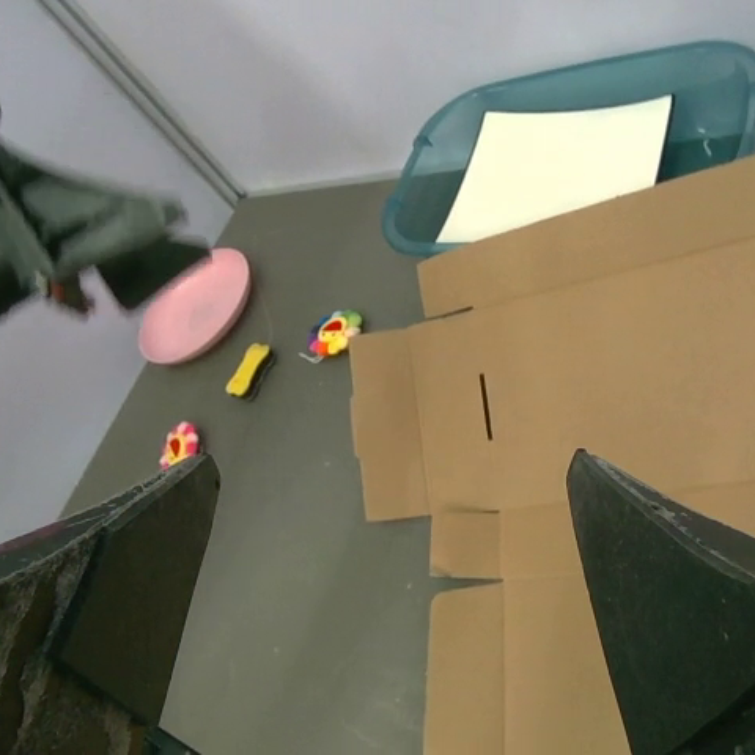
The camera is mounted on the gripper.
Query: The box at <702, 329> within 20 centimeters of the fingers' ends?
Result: no
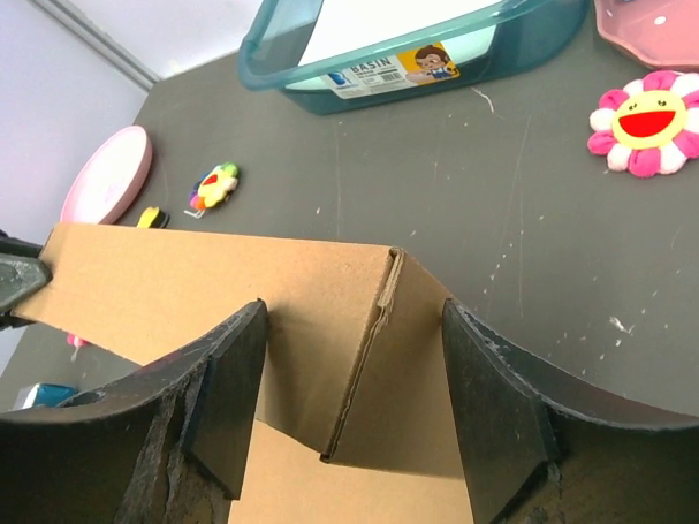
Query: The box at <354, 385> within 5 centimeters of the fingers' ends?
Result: yes
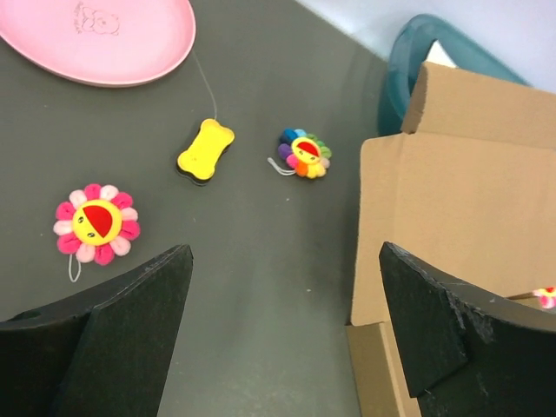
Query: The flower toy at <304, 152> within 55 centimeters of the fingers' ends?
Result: yes
